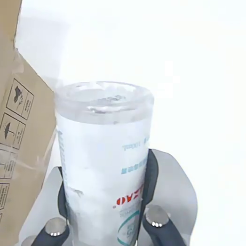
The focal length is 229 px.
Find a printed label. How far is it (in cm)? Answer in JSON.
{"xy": [101, 145], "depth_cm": 8.3}
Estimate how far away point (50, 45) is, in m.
0.409
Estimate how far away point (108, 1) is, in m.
0.401
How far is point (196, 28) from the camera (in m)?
0.378
